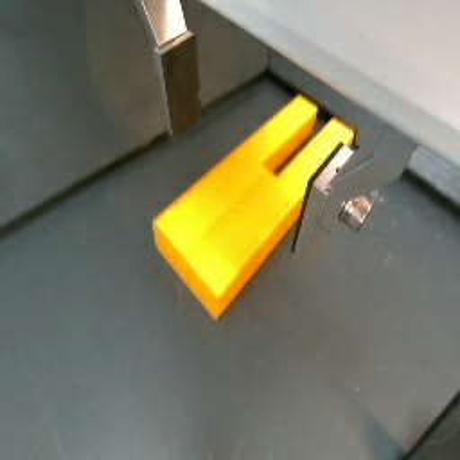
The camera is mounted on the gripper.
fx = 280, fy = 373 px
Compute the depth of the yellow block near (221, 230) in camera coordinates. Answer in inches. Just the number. 6.2
